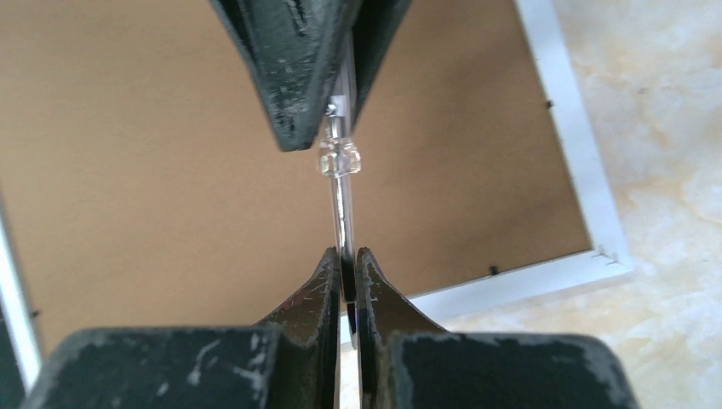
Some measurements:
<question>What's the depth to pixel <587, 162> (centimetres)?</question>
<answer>The range from the camera to pixel <587, 162> is 21.5 centimeters.</answer>
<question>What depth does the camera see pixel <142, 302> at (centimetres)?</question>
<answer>Relative to the camera, pixel <142, 302> sits at a depth of 27.7 centimeters.</answer>
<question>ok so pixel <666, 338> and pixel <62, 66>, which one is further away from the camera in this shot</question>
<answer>In terms of distance to the camera, between pixel <666, 338> and pixel <62, 66> the larger belongs to pixel <62, 66>.</answer>
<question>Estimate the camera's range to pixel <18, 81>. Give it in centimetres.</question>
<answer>The depth of pixel <18, 81> is 28.7 centimeters.</answer>
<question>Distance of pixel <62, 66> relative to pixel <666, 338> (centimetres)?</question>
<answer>The segment joining pixel <666, 338> and pixel <62, 66> has a length of 46.9 centimeters.</answer>
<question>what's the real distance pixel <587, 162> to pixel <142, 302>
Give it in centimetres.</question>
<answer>Measured in 3D, the distance from pixel <587, 162> to pixel <142, 302> is 32.1 centimeters.</answer>
